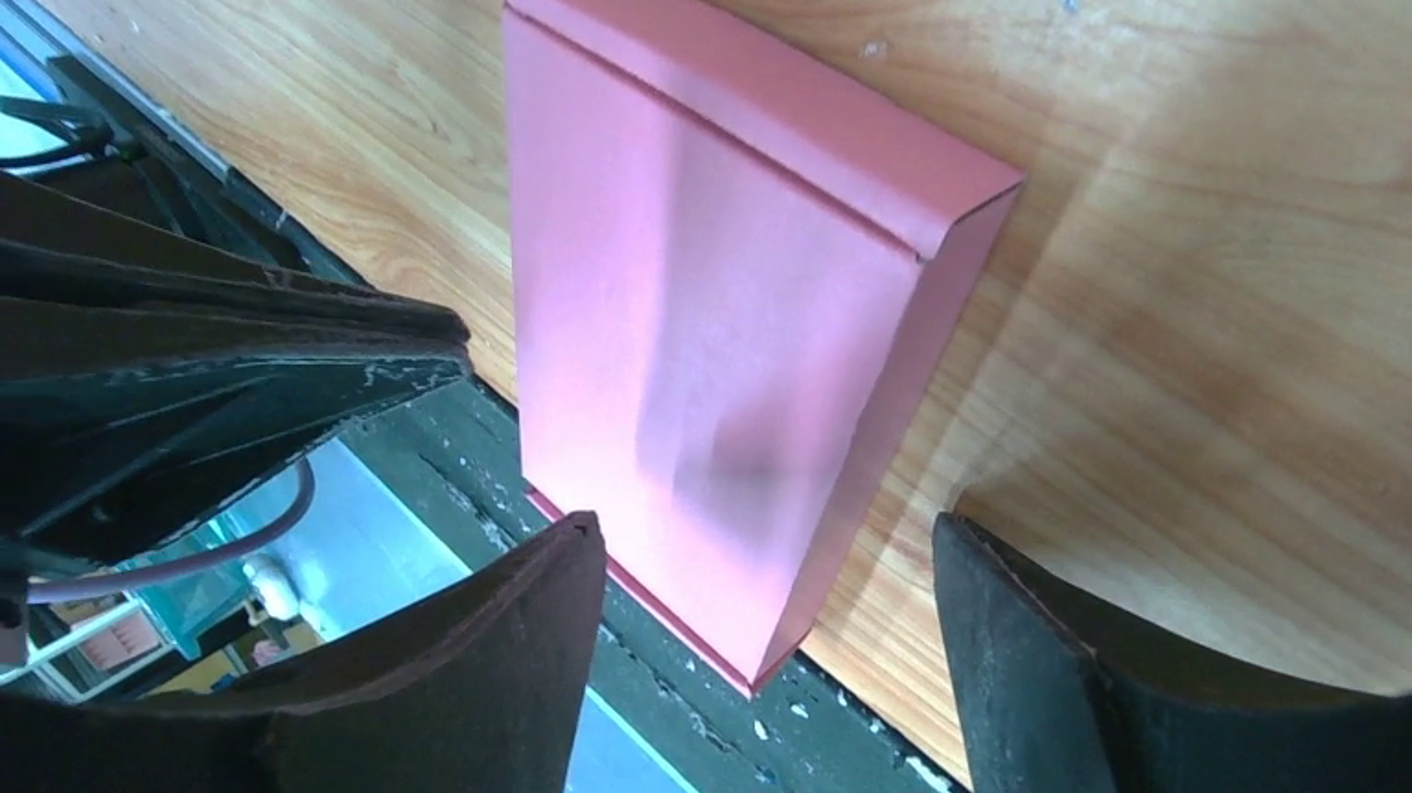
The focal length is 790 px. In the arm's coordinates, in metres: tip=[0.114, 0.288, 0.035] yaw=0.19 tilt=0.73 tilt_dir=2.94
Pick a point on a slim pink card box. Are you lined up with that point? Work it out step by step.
Slim pink card box: at (755, 221)
Spot straight below the gripper: (742, 531)
Error right in the image ~ 0.007 m
Error up in the image ~ 0.063 m
Image right, in the arm's axes = (cos(yaw), sin(yaw)) = (cos(0.19), sin(0.19)) = (0.982, 0.189)
Image up, in the arm's axes = (-sin(yaw), cos(yaw)) = (-0.189, 0.982)
Move = error right * image right + error up * image up = 0.007 * (0.982, 0.189) + 0.063 * (-0.189, 0.982) = (-0.005, 0.063) m
Target = tip + move = (0.114, 0.288) + (-0.005, 0.063) = (0.109, 0.351) m
Length of the move = sqrt((-0.005)**2 + 0.063**2) = 0.063 m
Lined up (within 0.02 m)? 0.063 >= 0.02, so no
